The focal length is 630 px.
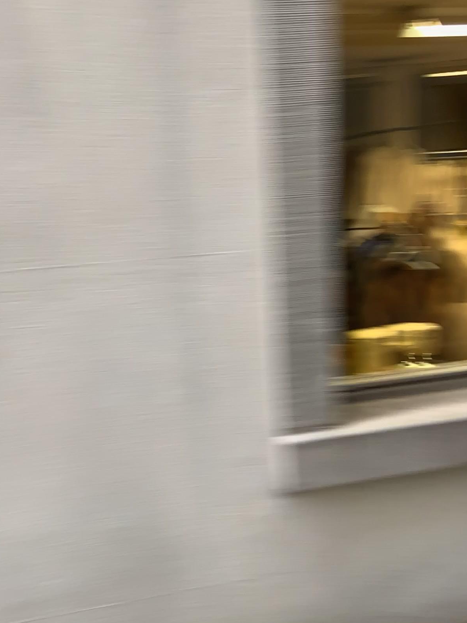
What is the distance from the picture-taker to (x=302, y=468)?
161 centimetres

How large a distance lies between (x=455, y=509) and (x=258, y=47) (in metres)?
1.36

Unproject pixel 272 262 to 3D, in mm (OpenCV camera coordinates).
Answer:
(93, -116, 1484)

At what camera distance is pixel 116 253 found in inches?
54.6

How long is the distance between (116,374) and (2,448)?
0.30 metres

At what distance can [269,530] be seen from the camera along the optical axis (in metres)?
1.66

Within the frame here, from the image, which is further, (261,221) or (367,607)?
(367,607)

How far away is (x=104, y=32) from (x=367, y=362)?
1.11m

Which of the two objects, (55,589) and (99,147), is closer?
(99,147)

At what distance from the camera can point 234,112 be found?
1.38 metres

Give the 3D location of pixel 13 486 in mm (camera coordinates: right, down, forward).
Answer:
(-497, 395, 1458)

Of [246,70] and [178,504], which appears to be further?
[178,504]

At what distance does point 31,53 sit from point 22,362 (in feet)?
2.13

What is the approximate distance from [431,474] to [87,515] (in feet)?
3.05

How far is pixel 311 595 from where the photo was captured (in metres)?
1.74

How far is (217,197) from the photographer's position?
1.41 m

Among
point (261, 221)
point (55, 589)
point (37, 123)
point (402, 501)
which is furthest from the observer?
point (402, 501)

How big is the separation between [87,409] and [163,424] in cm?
18

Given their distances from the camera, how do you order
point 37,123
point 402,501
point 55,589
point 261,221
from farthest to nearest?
point 402,501 > point 55,589 > point 261,221 > point 37,123

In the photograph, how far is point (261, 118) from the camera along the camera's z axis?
1395 mm

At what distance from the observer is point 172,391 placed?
4.92 ft

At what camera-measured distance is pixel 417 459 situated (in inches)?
66.9

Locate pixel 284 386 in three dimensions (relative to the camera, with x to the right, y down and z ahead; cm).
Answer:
(13, 19, 157)
